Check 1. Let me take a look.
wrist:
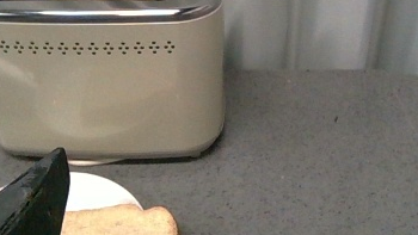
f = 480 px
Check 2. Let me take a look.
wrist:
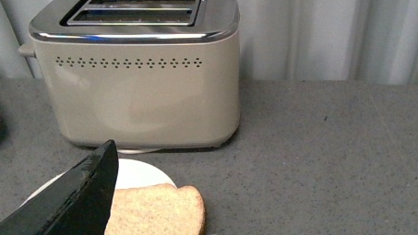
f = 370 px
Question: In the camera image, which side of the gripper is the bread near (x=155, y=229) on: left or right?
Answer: left

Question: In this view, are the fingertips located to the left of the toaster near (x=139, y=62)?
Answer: No

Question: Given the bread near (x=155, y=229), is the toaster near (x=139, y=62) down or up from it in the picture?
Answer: up

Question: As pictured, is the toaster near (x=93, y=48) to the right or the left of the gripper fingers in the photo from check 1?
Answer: left

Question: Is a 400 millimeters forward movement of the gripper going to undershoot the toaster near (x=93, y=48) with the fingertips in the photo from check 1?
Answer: No

